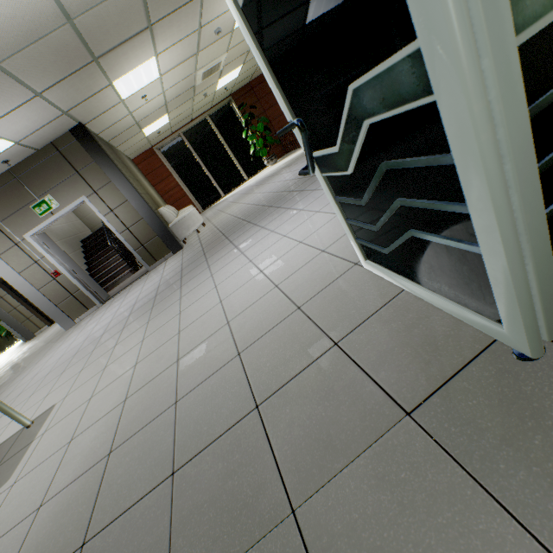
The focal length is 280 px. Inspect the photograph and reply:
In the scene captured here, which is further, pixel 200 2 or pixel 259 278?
pixel 200 2

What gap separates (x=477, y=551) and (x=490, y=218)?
782 mm

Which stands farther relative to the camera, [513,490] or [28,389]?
[28,389]

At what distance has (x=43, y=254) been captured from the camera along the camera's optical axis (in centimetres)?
621

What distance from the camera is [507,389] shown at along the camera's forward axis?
0.85 meters

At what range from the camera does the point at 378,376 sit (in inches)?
44.6

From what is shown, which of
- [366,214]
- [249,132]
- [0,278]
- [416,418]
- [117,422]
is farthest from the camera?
[249,132]

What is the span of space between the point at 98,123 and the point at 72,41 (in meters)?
3.15

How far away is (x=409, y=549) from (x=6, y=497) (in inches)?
110

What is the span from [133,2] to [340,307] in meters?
4.90

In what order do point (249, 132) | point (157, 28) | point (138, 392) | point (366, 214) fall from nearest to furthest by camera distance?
point (366, 214)
point (138, 392)
point (157, 28)
point (249, 132)

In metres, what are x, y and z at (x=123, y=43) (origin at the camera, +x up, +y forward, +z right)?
(3.64, 4.32, -2.40)

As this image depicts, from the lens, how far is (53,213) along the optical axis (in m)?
6.08

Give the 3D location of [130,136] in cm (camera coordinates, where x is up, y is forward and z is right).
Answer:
(438, 869, -457)

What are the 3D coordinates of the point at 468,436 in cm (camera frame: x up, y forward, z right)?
(-47, 81, 57)

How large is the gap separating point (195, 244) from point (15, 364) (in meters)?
5.72

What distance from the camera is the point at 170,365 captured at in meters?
2.24

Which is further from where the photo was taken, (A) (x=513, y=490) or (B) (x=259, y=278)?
(B) (x=259, y=278)

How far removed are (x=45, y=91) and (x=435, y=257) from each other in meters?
5.85

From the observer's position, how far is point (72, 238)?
9.75 meters

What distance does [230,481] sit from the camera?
112 cm

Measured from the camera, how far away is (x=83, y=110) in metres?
5.39

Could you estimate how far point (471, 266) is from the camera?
89 cm
